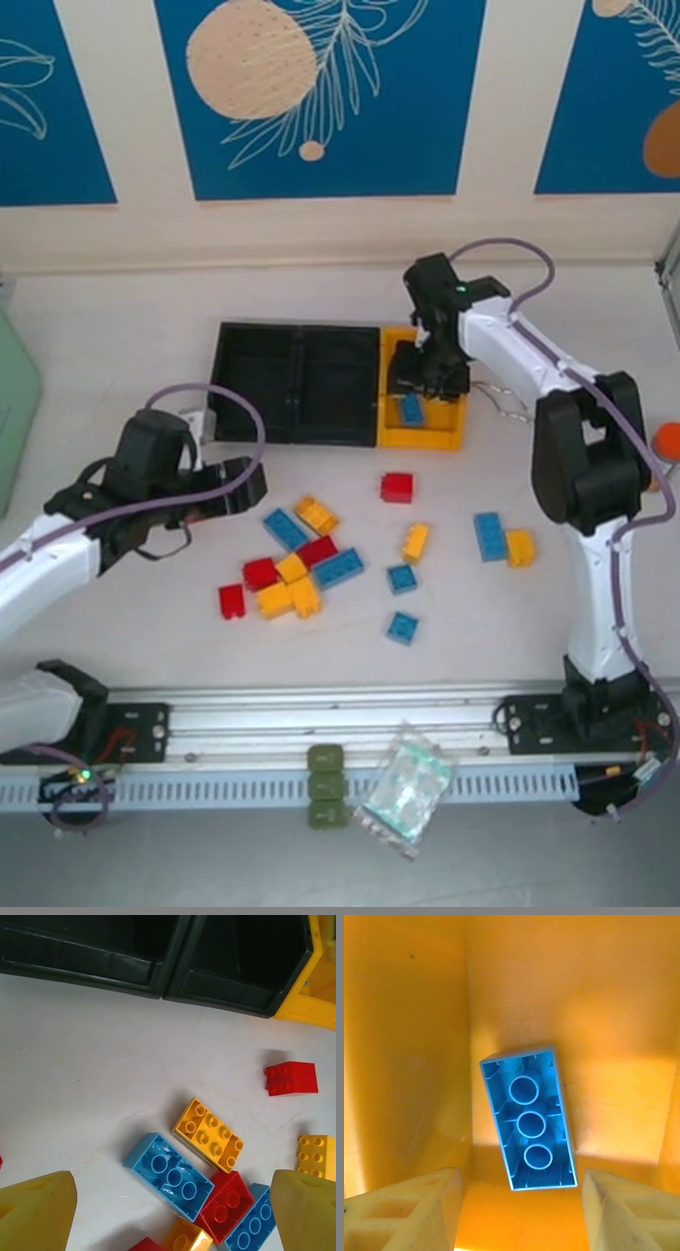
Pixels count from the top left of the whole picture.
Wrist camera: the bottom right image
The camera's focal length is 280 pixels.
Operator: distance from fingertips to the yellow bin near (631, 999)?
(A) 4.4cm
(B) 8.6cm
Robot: (B)
